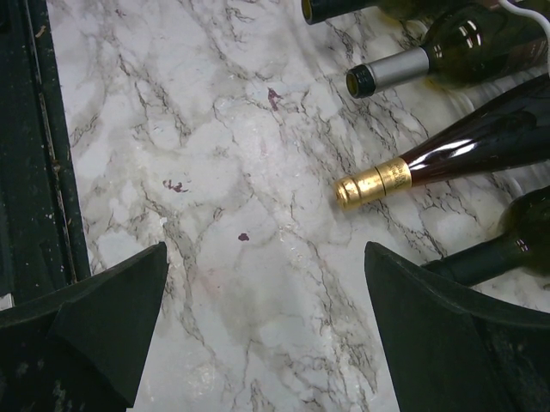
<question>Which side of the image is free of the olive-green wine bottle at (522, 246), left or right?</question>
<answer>left</answer>
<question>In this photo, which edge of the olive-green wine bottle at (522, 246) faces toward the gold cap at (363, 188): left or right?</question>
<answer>left</answer>
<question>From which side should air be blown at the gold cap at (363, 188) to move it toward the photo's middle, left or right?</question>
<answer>right</answer>
